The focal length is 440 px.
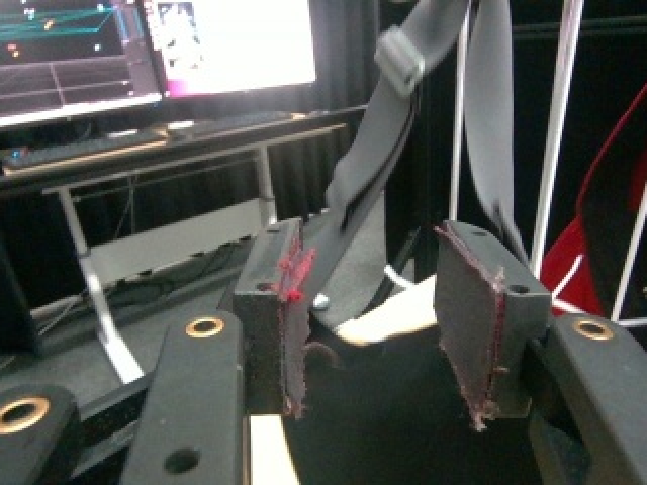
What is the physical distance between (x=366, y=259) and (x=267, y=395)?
209.2cm

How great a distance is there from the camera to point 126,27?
55.49 inches

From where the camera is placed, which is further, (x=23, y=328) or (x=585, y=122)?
(x=23, y=328)

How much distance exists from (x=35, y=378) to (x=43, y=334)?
0.294m

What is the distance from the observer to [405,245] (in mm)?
1735

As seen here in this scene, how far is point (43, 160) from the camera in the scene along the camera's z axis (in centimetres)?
119.8

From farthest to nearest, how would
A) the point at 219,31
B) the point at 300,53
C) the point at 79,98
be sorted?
the point at 300,53 > the point at 219,31 > the point at 79,98

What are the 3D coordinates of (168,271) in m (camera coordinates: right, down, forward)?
(-0.772, 0.147, 2.206)

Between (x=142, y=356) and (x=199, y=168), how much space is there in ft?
2.981

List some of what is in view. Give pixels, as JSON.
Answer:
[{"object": "grey cap", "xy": [490, 130]}]

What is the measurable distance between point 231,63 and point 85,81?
0.495m

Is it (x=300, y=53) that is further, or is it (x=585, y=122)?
(x=300, y=53)

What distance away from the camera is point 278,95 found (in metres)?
1.840

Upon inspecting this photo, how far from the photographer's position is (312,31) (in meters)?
1.731

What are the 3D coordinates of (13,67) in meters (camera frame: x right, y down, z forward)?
(-0.874, -0.493, 1.244)

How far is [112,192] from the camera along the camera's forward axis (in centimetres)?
185.1

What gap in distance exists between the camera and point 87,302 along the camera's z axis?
196.9cm

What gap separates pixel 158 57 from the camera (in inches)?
58.71
